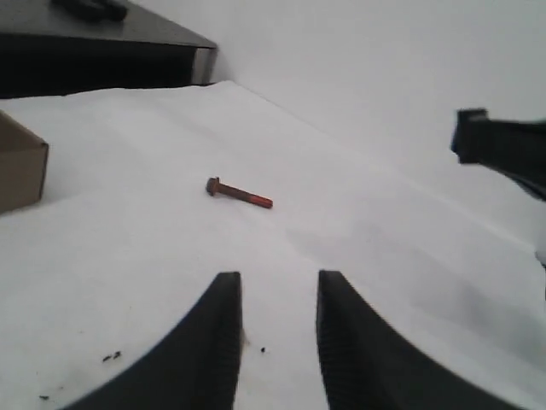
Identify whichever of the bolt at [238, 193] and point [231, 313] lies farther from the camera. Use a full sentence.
Between the bolt at [238, 193] and point [231, 313], the object deeper in the scene is the bolt at [238, 193].

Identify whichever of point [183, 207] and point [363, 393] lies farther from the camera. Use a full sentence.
Between point [183, 207] and point [363, 393], the object deeper in the scene is point [183, 207].

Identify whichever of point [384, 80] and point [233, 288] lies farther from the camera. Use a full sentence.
Between point [384, 80] and point [233, 288], the object deeper in the scene is point [384, 80].

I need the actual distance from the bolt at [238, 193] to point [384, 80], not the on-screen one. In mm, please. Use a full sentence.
The estimated distance from point [384, 80] to the bolt at [238, 193] is 390 mm.

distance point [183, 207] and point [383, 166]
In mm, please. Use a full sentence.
Measured point to point, point [183, 207] and point [383, 166] are 433 mm apart.

